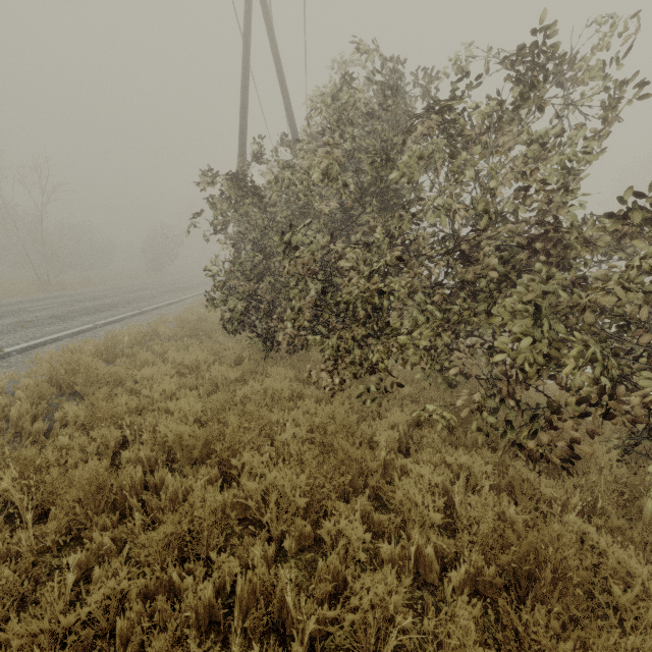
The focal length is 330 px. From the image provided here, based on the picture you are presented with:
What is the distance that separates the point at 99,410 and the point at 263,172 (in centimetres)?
833

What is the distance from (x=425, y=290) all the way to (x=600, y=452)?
284 centimetres

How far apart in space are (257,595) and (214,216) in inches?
243

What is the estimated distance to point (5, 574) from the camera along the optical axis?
246 cm

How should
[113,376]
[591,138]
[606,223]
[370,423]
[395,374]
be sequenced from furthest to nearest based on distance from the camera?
[395,374] > [113,376] > [370,423] > [606,223] > [591,138]

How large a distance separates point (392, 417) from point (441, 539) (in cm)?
203

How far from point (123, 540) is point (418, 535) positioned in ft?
9.05

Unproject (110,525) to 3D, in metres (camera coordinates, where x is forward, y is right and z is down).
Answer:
(3.16, -2.09, 1.93)

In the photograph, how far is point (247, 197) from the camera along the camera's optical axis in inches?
281

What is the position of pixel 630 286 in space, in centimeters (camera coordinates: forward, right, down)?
(316, 295, -38)

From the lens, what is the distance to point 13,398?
536cm

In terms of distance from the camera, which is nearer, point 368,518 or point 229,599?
point 229,599

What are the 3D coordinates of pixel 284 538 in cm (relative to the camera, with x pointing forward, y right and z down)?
(326, -41, 212)

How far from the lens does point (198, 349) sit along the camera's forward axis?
7188 mm

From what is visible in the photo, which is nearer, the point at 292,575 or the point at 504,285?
the point at 292,575

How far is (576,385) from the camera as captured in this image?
380cm

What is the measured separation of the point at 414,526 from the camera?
3.15 m

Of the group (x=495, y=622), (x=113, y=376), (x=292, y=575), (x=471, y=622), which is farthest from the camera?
(x=113, y=376)

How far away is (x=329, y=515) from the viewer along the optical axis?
340 centimetres

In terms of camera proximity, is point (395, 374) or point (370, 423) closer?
point (370, 423)

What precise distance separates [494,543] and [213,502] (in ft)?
8.38

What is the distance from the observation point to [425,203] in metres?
5.05

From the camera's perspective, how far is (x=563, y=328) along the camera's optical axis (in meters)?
3.53
